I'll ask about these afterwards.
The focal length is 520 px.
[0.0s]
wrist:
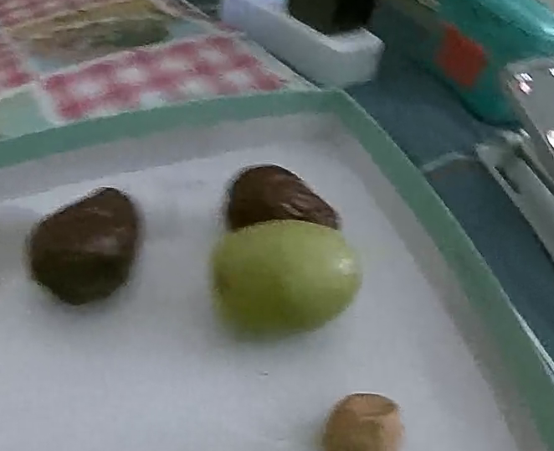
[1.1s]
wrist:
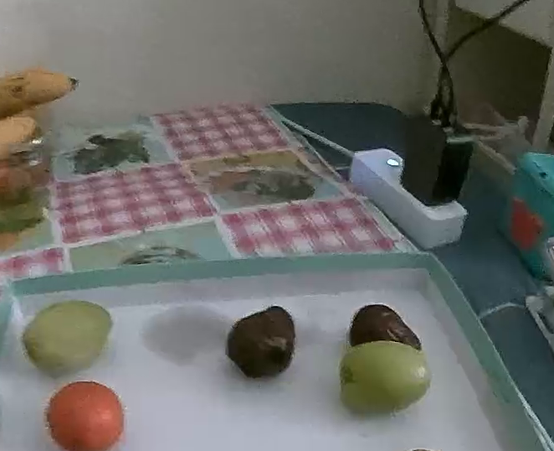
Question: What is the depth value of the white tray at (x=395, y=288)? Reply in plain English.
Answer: Looks like 14.4 inches.

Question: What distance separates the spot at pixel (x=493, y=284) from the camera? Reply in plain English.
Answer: It's roughly 15.6 inches from the lens.

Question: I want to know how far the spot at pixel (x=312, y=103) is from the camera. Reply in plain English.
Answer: That's 26.6 inches.

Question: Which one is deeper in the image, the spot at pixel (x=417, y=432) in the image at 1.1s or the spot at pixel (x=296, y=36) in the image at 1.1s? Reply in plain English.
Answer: The spot at pixel (x=296, y=36) in the image at 1.1s is the more distant one.

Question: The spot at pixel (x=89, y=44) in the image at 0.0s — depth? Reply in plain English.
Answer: About 12.1 inches from the camera.

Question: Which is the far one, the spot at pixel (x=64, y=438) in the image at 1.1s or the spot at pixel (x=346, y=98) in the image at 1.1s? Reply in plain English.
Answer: The spot at pixel (x=346, y=98) in the image at 1.1s is more distant.

